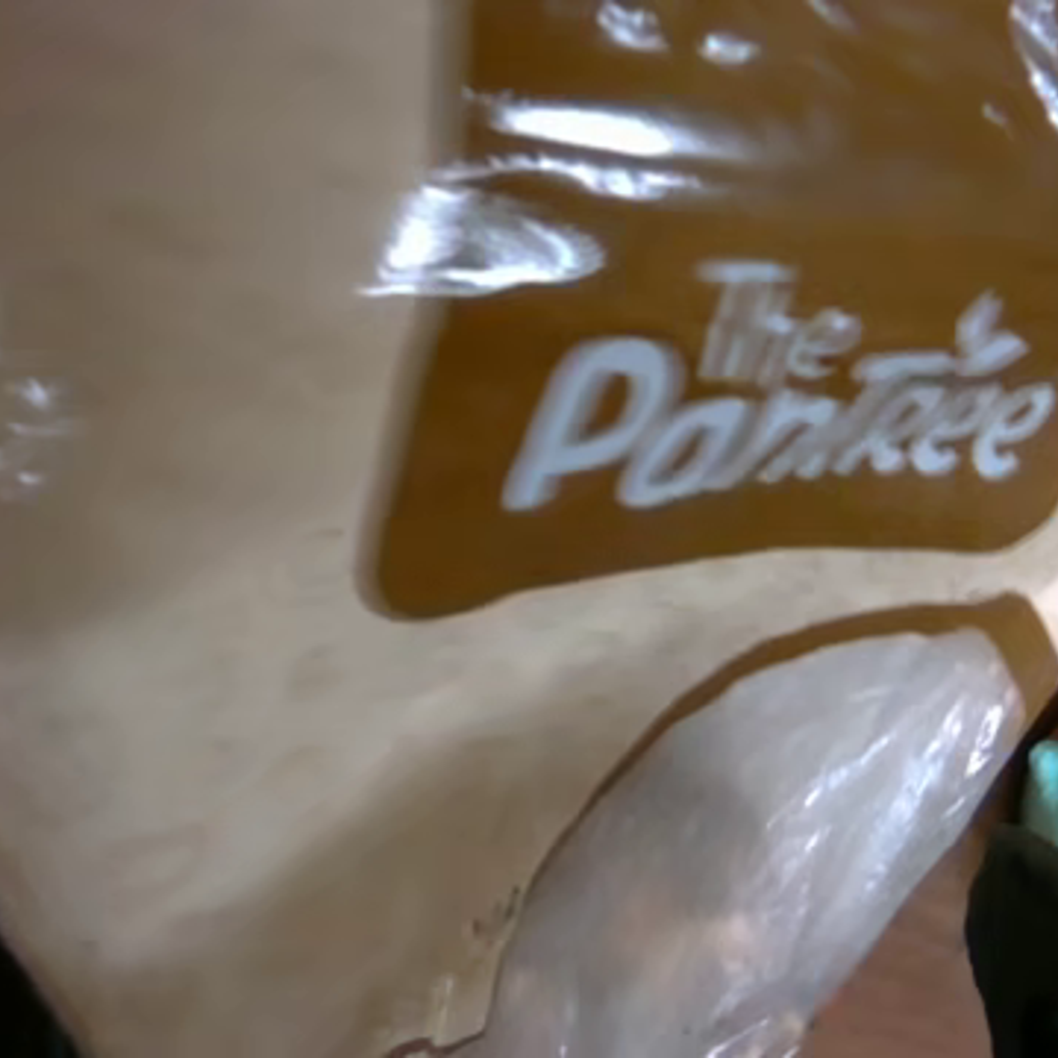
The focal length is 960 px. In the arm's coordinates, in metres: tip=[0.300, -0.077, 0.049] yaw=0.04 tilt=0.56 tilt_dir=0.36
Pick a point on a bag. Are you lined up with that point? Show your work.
Bag: at (295, 586)
Spot straight below the gripper: (368, 652)
Gap right in the image: about -0.011 m
Gap up in the image: about 0.012 m
Image right, in the arm's axes = (cos(yaw), sin(yaw)) = (cos(0.04), sin(0.04)) = (0.999, 0.040)
Image up, in the arm's axes = (-sin(yaw), cos(yaw)) = (-0.040, 0.999)
Move = gap right * image right + gap up * image up = -0.011 * (0.999, 0.040) + 0.012 * (-0.040, 0.999) = (-0.011, 0.012) m
New position = tip + move = (0.300, -0.077) + (-0.011, 0.012) = (0.289, -0.065) m
Distance to move = sqrt((-0.011)^2 + 0.012^2) = 0.016 m
Lined up (within 0.02 m)? 0.016 < 0.02, so yes
